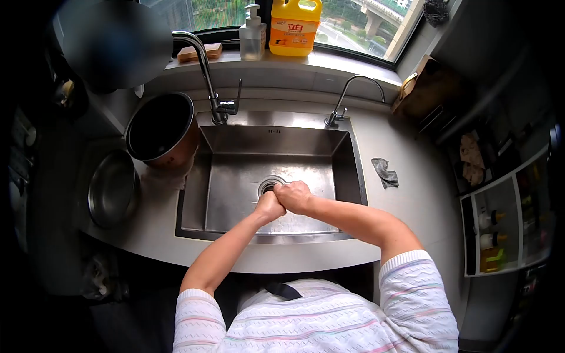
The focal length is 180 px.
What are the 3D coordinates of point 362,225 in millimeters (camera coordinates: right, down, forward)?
(141, 101, 301)

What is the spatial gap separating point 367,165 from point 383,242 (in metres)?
0.372

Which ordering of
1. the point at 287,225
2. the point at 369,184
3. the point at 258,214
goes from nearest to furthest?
the point at 258,214
the point at 369,184
the point at 287,225

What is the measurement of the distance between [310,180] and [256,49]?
1.762 feet

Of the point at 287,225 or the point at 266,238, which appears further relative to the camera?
the point at 287,225

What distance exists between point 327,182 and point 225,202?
0.420 m

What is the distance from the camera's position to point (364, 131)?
635mm

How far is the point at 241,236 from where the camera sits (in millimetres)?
347

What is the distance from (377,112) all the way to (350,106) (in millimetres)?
121

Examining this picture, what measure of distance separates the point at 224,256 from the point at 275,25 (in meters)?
0.608

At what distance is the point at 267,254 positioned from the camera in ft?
1.484

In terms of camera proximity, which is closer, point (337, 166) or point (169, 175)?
point (169, 175)

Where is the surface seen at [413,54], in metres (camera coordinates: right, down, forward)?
(0.486, -0.438, 0.450)

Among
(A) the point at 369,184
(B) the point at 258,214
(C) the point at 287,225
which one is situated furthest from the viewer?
(C) the point at 287,225

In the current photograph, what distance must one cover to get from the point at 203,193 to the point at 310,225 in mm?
429

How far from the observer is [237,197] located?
2.199 ft

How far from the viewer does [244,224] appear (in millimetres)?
363

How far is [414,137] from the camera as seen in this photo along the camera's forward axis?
664mm

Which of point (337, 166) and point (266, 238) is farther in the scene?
point (337, 166)

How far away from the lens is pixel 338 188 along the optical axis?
2.294ft

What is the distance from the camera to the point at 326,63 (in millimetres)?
549

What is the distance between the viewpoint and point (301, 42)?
467 millimetres

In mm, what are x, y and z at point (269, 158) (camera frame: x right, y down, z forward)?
(-70, -49, 768)
